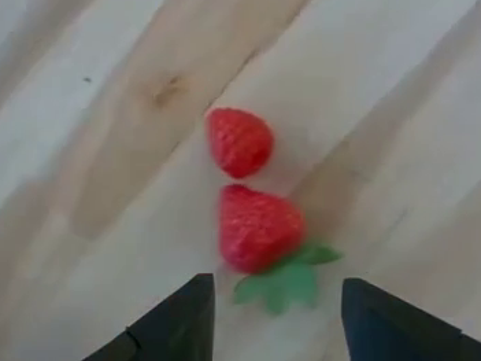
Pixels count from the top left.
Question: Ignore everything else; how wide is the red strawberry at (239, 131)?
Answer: 0.023 metres

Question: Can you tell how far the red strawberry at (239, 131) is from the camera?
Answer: 0.157 metres

